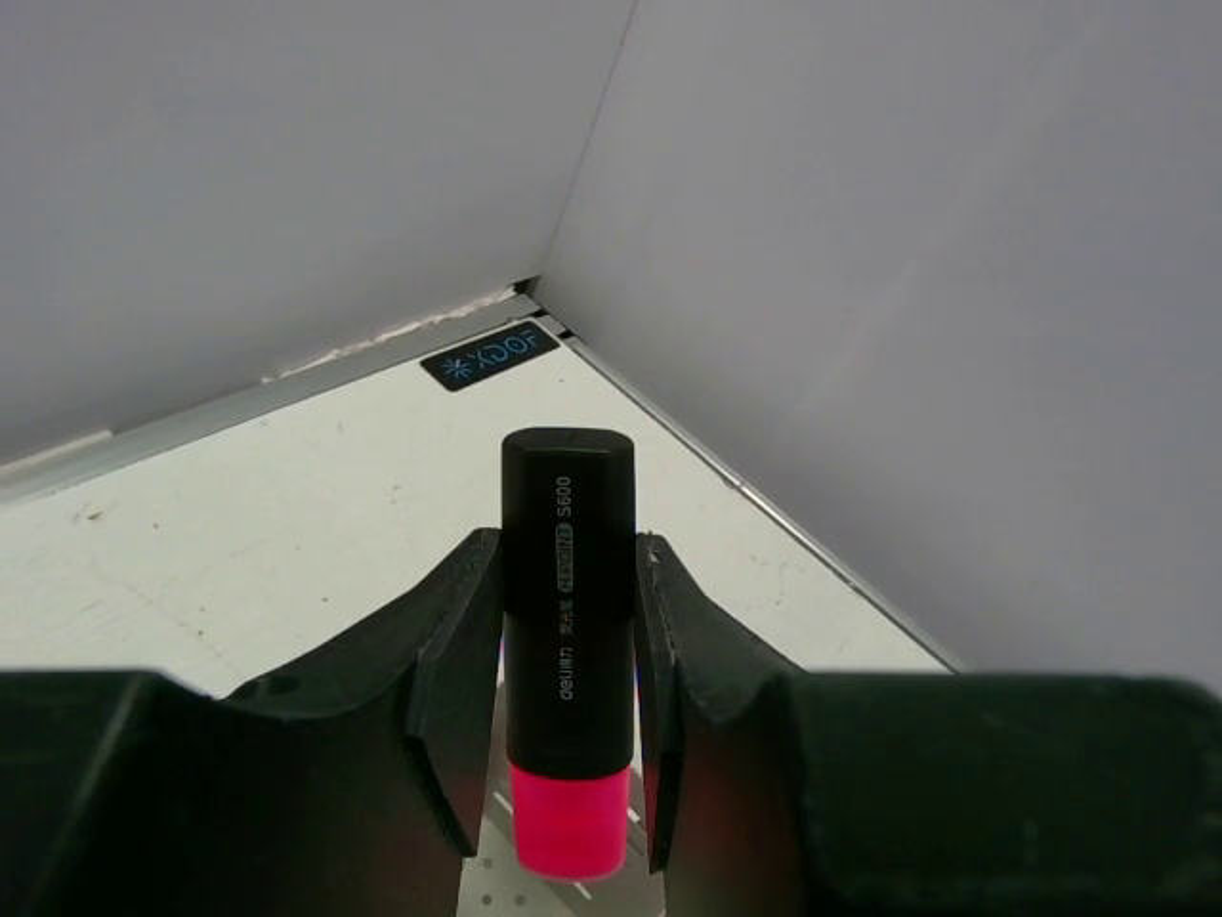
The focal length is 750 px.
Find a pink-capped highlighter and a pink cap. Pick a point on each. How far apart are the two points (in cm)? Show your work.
Pink-capped highlighter: pixel (566, 478), depth ≈ 13.3 cm
Pink cap: pixel (569, 822), depth ≈ 14.6 cm
Offset in the image plane ≈ 6.8 cm
Depth offset = 14.6 − 13.3 = 1.3 cm
Distance = √(offset in the image plane² + depth offset²) = √(6.8² + 1.3²) = 6.9 cm
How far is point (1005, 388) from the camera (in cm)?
43.8
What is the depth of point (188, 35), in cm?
29.8
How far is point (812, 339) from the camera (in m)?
0.50
